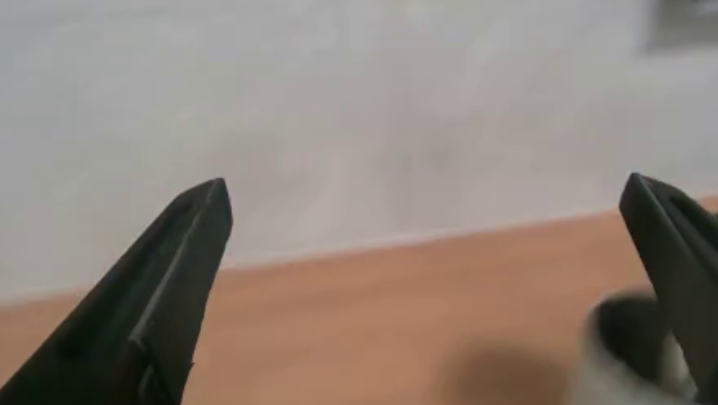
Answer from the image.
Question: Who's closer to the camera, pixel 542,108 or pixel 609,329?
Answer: Pixel 609,329

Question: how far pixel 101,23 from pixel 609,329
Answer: Roughly 70.5 cm

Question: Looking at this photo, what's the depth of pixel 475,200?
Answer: Roughly 97.8 cm

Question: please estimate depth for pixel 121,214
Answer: Roughly 85.3 cm

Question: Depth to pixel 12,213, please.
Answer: Roughly 81.7 cm

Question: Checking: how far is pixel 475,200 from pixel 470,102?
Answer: Roughly 19.2 cm

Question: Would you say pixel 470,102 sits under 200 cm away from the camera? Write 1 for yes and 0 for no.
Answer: 1

